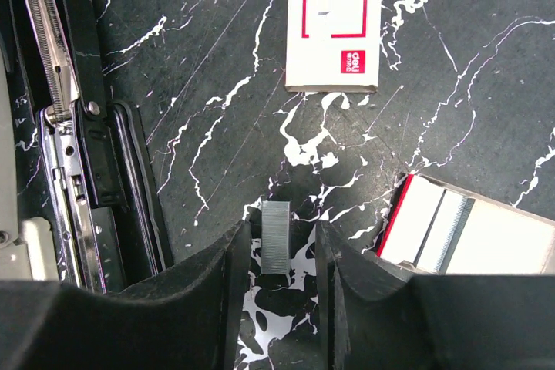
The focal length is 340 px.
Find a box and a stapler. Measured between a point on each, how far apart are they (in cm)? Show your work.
Box: pixel (333, 26), depth ≈ 13.8 cm
Stapler: pixel (33, 35), depth ≈ 14.0 cm
Offset across the image ≈ 12.7 cm
Depth offset = 14.0 − 13.8 = 0.2 cm
Total distance = √(offset across the image² + depth offset²) = √(12.7² + 0.2²) = 12.7 cm
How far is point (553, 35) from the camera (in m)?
0.139
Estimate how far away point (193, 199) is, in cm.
16.0
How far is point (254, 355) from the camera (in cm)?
16.0
